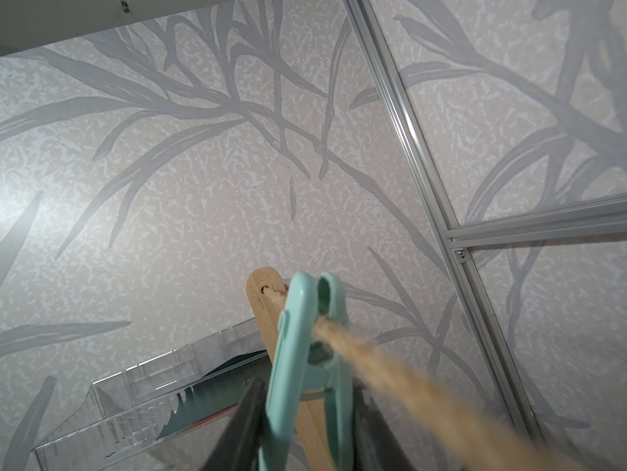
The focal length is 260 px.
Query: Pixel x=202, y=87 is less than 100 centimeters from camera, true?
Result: yes
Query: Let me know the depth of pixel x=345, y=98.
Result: That's 52.2 centimeters.
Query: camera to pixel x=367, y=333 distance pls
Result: About 48.4 centimeters from the camera.
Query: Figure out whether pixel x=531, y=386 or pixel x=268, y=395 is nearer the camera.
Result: Pixel x=268, y=395 is closest.
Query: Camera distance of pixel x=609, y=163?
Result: Roughly 28.1 centimeters from the viewpoint.
